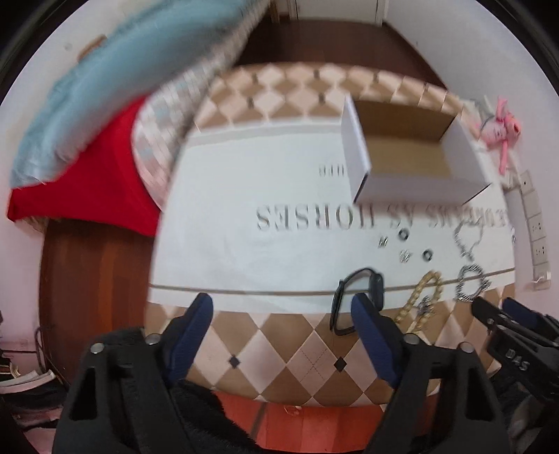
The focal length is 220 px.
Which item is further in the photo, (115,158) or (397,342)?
(115,158)

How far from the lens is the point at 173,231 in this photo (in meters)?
0.265

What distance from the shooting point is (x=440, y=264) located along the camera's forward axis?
0.214 m

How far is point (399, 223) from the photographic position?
235mm

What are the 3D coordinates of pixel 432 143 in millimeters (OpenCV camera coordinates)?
(246, -153, 259)

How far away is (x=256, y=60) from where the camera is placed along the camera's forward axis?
3.522 feet

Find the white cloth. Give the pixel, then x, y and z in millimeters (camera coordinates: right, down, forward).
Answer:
(262,251), at (-21, 17, 244)

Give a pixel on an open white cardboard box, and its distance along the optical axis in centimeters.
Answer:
(412, 153), 25.7 centimeters

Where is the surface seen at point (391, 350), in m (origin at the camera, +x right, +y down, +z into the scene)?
(0.042, 0.043, 0.065)

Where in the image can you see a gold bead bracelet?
[425, 300]

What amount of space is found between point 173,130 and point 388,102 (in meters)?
0.360

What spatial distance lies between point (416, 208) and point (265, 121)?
0.835 feet

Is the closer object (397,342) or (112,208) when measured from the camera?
(397,342)

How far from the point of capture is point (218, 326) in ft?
0.736

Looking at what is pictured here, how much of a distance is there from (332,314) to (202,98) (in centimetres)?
48.1

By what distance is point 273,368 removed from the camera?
0.205 meters

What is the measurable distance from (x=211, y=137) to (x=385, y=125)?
0.871 ft

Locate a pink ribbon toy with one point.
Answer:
(503, 125)

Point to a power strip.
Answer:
(534, 226)

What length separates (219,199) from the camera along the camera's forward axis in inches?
10.61

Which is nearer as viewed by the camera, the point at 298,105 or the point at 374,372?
the point at 374,372

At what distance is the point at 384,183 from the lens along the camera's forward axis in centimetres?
19.8

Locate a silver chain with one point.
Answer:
(468,241)
